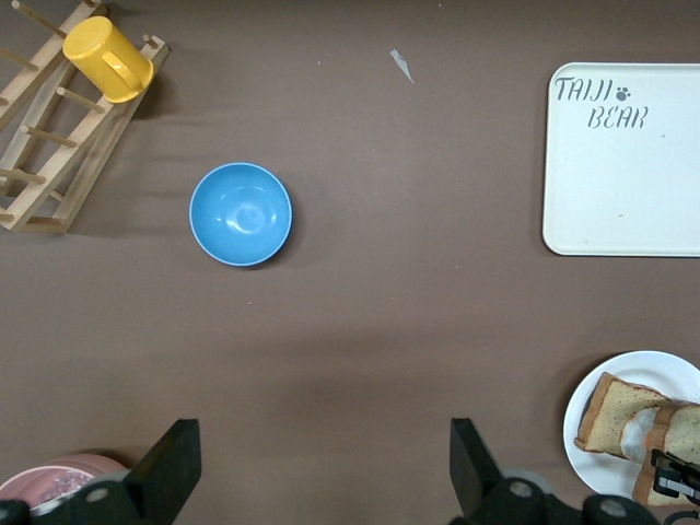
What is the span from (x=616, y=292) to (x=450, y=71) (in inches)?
15.51

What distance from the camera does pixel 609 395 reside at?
1.888ft

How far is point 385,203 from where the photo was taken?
0.600m

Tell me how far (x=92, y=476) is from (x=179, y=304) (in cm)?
24.6

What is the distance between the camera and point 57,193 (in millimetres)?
591

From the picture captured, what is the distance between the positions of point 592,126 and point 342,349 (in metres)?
0.473

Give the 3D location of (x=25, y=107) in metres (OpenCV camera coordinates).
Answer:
(-0.461, -0.225, 0.592)

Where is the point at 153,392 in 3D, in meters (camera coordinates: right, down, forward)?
(-0.294, 0.184, 0.620)

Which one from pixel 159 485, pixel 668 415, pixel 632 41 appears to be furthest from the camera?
pixel 632 41

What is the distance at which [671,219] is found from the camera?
0.595 m

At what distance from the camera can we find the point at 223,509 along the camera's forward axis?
2.070 ft

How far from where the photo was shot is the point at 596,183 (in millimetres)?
594

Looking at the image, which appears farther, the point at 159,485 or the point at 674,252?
the point at 674,252

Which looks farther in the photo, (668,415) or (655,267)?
(655,267)

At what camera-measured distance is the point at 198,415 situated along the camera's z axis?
24.48 inches

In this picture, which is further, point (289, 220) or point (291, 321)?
point (291, 321)

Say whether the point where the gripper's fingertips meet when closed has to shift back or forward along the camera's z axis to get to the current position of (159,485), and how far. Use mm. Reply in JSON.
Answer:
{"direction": "back", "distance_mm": 45}

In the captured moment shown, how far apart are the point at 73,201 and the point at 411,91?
50.0cm

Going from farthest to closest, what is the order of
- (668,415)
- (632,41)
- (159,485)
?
(632,41)
(668,415)
(159,485)

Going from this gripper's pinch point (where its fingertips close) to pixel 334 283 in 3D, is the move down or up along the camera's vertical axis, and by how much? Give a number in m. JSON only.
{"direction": "up", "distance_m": 0.039}

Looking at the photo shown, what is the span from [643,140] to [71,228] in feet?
2.702

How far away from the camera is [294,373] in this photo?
616 millimetres

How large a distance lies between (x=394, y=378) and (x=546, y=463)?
260mm

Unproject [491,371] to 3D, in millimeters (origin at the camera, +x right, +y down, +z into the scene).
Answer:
(201, 151, 614)

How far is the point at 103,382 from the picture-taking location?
2.035ft

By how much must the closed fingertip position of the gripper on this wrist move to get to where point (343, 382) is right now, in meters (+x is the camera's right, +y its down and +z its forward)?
(-0.003, 0.105, 0.452)

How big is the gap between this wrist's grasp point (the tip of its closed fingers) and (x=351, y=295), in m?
0.445
